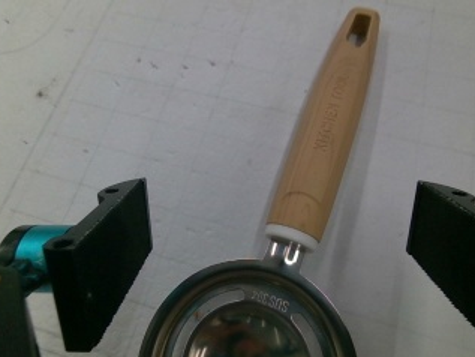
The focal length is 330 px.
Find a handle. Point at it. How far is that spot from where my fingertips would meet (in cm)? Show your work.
Where the fingertips would meet: at (275, 201), depth ~ 11.4 cm
Handle: at (331, 113), depth ~ 13.5 cm
Forward = object depth - fingertip depth = 13.5 - 11.4 = 2.1 cm
Right of the fingertips ~ 2.5 cm
Down from the fingertips ~ -3.5 cm
Straight-line distance = sqrt(forward**2 + right**2 + down**2) = sqrt(2.1**2 + 2.5**2 + (-3.5)**2) = 4.8 cm
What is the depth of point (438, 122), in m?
0.15
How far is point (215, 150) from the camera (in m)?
0.15
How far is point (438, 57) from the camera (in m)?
0.16
